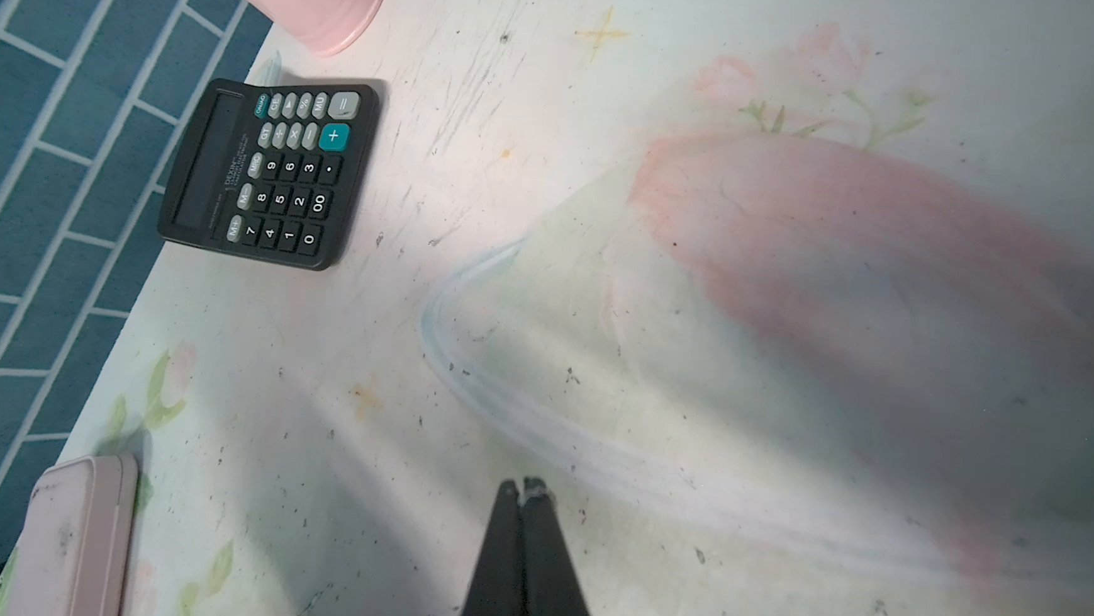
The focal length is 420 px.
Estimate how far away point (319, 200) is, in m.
0.265
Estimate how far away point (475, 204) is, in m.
0.231
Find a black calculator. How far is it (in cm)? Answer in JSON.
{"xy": [262, 192], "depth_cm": 28.4}
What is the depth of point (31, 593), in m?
0.278
